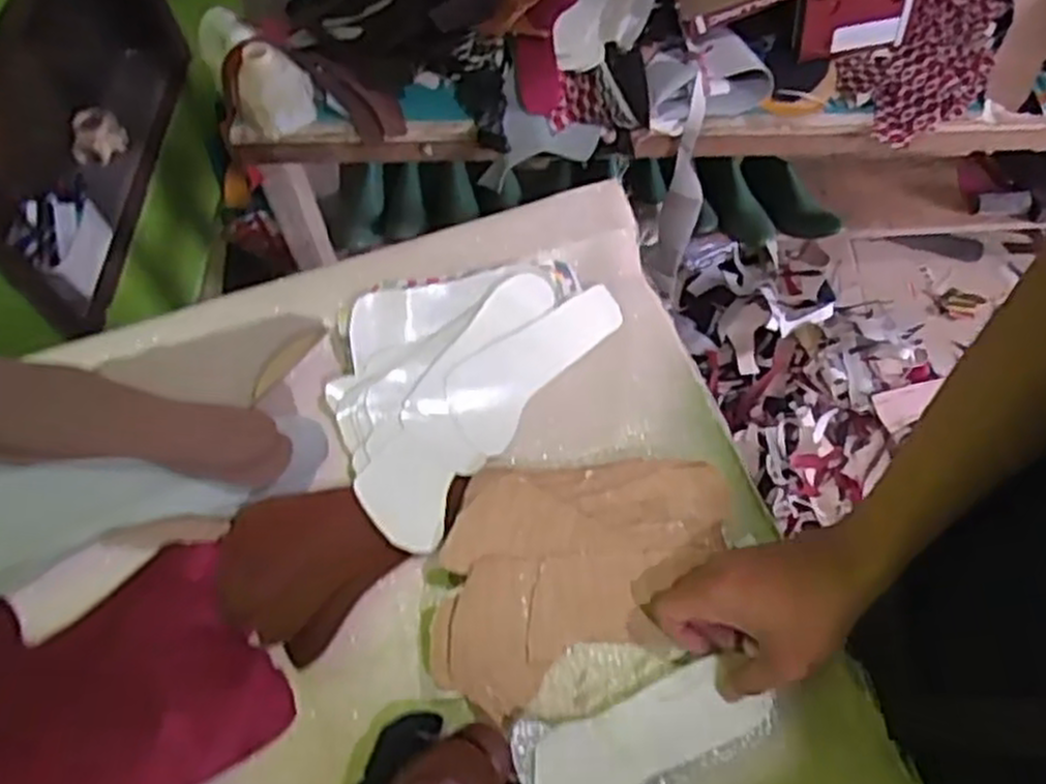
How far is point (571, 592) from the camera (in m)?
0.56
